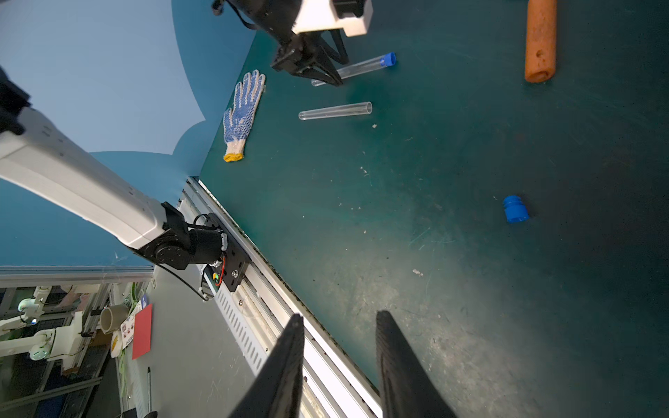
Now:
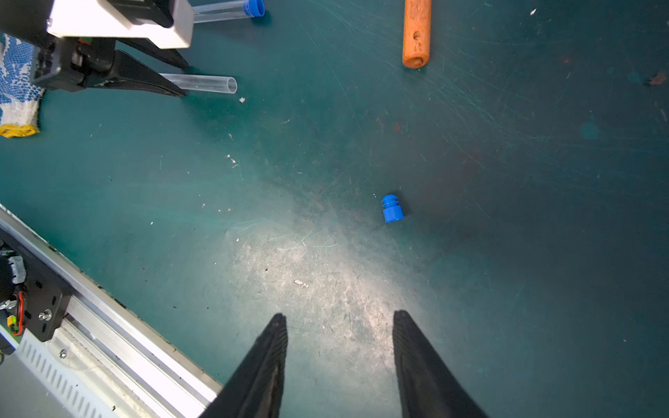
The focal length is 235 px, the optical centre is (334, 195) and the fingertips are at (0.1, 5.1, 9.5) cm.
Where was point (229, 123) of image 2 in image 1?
[363, 143]
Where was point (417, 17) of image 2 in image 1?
[541, 39]
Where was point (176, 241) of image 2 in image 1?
[319, 230]
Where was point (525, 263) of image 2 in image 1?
out of view
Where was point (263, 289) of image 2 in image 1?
[384, 275]
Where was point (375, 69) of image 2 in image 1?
[495, 89]
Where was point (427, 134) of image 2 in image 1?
[556, 139]
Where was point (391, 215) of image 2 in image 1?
[513, 215]
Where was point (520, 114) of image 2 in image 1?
out of view
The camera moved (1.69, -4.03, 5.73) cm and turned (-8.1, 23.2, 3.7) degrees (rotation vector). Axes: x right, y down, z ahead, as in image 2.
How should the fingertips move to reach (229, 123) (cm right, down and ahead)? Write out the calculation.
Same point in image 1: (363, 143)
Lens distortion: small
Corrected for the turn = (363, 143) rotated by (8.1, -23.2, -3.7) degrees = (260, 105)
Parallax in x = 260 - 229 = 31 px
Pixels from centre = 260 - 334 = -74 px
Depth = (focal length * move right - pixels from centre * move ahead) / parallax = (235 * 1.69 - (-74) * 5.73) / 31 = (397.15 - (-424.02)) / 31 = 821.17 / 31 = 26.5 cm
Right of the camera: about -11.9 cm
Down from the camera: about -7.5 cm
Offset = (right, down, depth) - fingertips = (-11.9, -7.5, 26.5) - (0.1, 5.1, 9.5) = (-12.0, -12.6, 17.0) cm
Would the fingertips close on that exact spot? no
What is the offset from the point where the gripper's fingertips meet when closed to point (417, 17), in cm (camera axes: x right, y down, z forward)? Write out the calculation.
Same point in image 1: (541, 39)
Lens distortion: small
Corrected for the turn = (541, 39) rotated by (8.1, -23.2, -3.7) degrees = (413, 20)
Parallax in x = 413 - 417 = -4 px, too small to triangulate
Depth by eye: about 19.3 cm
Right of the camera: about 6.8 cm
Down from the camera: about -13.6 cm
Offset = (right, down, depth) - fingertips = (6.8, -13.6, 19.3) - (0.1, 5.1, 9.5) = (6.7, -18.7, 9.8) cm
Would the fingertips close on that exact spot? no
